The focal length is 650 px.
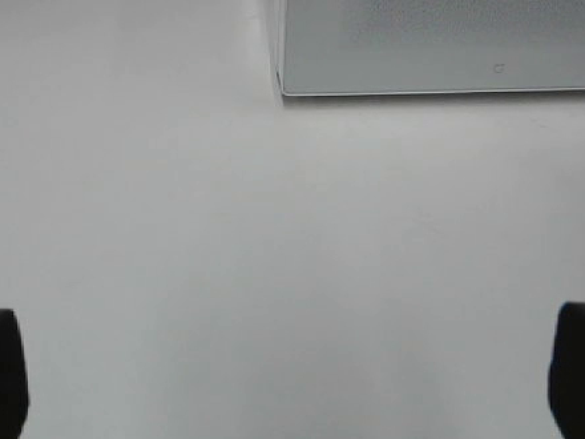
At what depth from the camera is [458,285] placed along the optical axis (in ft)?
1.39

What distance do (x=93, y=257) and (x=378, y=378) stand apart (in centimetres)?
19.9

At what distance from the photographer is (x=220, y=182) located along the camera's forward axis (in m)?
0.48

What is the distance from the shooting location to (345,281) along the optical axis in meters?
0.43

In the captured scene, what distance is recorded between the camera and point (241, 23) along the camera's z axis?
0.60 m

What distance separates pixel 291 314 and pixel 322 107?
0.19 m

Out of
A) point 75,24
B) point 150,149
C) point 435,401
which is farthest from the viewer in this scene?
point 75,24

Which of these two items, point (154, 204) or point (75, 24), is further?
point (75, 24)

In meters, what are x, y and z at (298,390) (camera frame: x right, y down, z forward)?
(0.003, 0.097, 0.380)

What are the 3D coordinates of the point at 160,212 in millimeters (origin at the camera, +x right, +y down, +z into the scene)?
(-93, -5, 460)

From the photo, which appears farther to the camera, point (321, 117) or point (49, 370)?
point (321, 117)

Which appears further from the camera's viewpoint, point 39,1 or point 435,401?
point 39,1

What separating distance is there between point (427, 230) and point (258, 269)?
0.12 m

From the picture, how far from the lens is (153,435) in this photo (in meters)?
0.36

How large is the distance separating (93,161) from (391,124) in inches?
9.07

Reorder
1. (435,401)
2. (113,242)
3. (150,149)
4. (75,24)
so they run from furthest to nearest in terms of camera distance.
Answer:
(75,24), (150,149), (113,242), (435,401)

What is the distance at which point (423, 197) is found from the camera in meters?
0.47

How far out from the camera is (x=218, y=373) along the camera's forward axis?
386mm

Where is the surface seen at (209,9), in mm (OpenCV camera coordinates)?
(-78, -197, 609)

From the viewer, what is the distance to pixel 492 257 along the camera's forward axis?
0.44 metres

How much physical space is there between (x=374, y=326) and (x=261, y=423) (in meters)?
0.09

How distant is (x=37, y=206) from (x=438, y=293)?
0.28 m

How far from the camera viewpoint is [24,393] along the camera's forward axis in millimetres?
124
